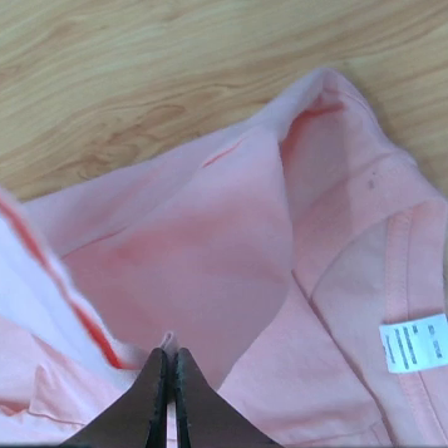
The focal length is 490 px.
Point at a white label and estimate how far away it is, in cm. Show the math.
Location: (417, 345)
Edges: (414, 320), (423, 369)
Apparent span = √((423 − 414)² + (369 − 320)²) = 50 px
Actual span ≈ 2.5 cm
Distance = focal length × actual span / apparent span = 490 × 2.5 / 50 = 24.5 cm
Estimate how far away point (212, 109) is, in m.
0.280
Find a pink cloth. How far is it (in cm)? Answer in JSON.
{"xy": [284, 235], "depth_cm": 25.0}
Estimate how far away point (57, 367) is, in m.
0.343
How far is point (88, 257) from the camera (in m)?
0.311
